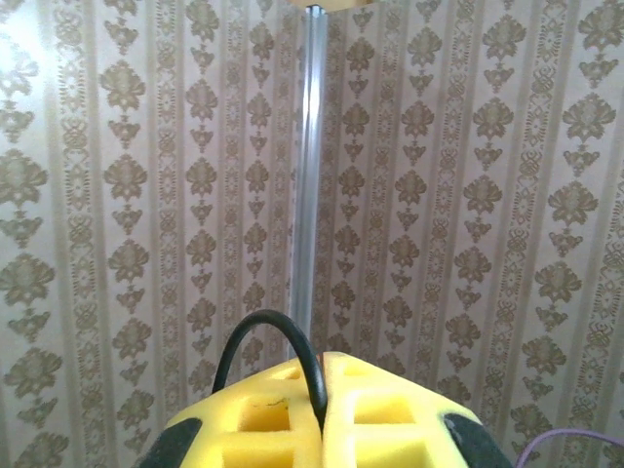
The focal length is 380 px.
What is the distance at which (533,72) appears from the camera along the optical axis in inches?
24.55

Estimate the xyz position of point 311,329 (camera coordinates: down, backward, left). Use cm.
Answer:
(24.4, -98.4, 1.0)

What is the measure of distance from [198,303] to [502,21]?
74.6cm

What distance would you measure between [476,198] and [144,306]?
623 millimetres

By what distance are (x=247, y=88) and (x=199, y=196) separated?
0.775 feet

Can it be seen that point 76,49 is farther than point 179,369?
No

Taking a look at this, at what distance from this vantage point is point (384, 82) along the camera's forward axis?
78.0cm

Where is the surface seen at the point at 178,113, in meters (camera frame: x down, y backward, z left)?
(-0.205, -0.640, 0.231)

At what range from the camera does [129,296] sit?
2.040ft

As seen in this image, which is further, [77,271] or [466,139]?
[466,139]

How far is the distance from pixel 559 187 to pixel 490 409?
0.437 m

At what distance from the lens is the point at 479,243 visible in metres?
0.710

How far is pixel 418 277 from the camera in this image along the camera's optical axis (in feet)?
2.593

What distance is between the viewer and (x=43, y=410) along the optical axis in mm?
543

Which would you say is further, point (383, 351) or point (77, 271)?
point (383, 351)

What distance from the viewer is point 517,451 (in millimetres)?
710

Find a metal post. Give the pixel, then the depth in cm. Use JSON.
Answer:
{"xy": [312, 147], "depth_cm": 88.9}

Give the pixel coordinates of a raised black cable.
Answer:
(262, 316)

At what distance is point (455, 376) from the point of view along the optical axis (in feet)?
2.513
